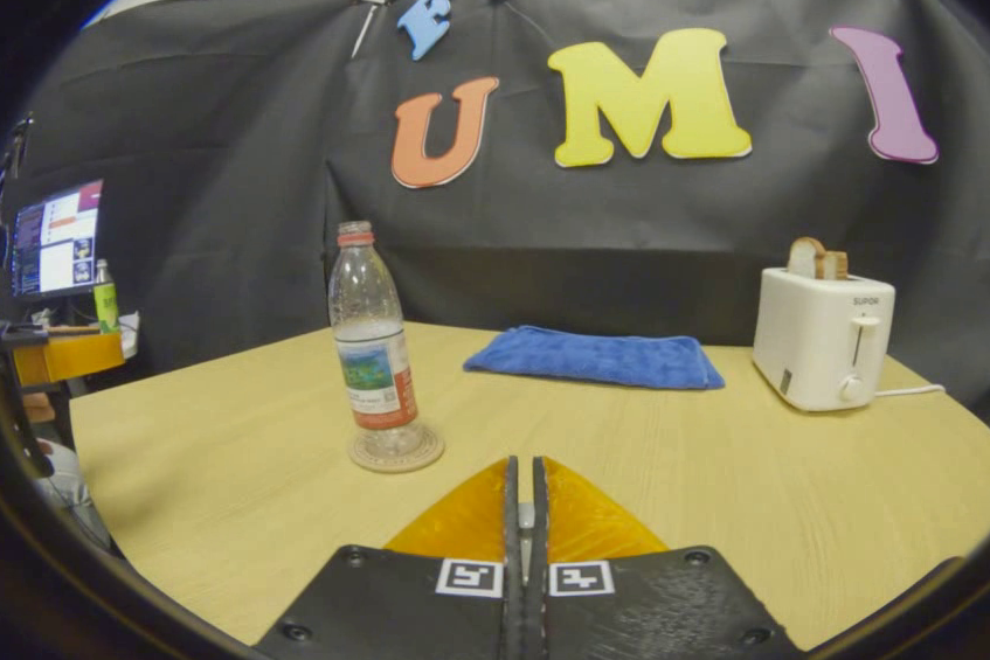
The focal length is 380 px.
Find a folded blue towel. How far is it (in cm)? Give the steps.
Position in the image: (595, 358)
Opposite edges: (479, 350), (714, 366)
Size in pixels = √((714 - 479)² + (366 - 350)²) = 236 px
True size ≈ 35.5 cm
Distance = focal length · true size / size in pixels = 380 · 35.5 / 236 = 57.2 cm
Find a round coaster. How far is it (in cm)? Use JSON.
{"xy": [396, 450], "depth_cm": 31.3}
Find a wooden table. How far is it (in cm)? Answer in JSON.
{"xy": [715, 476], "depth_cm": 26.8}
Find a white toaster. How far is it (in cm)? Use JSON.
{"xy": [822, 338], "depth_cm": 31.9}
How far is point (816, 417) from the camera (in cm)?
33.0
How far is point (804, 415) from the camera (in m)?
0.34
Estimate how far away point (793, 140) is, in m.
0.44
